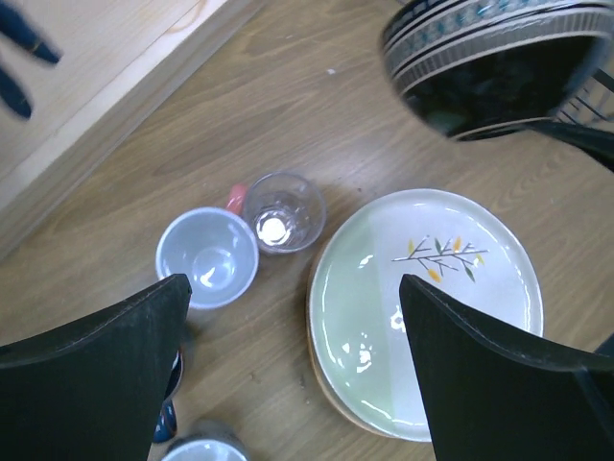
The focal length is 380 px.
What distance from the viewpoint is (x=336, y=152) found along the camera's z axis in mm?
384

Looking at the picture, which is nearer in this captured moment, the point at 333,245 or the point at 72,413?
the point at 72,413

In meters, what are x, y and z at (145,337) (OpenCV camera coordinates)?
(-0.049, 0.031, 0.112)

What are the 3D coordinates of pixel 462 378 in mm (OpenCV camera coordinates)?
(37, 34, 89)

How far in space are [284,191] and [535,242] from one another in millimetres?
286

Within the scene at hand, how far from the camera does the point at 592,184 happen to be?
0.44 metres

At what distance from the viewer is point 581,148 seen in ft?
0.55

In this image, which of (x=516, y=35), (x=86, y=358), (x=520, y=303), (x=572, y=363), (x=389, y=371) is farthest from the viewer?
(x=520, y=303)

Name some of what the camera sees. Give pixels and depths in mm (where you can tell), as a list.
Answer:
- glass (283, 210)
- cream twig plate (374, 298): 319 mm
- small mug (206, 257): 334 mm

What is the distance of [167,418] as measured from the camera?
0.829ft

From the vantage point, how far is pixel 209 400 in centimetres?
32.1

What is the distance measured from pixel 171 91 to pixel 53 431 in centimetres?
34.4

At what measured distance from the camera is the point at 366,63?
0.41m

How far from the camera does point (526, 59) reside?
6.09 inches

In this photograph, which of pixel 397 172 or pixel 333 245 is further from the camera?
pixel 397 172

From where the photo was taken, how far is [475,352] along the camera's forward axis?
0.08 metres

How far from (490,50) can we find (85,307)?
0.34 meters

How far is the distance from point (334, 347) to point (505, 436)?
0.796 ft
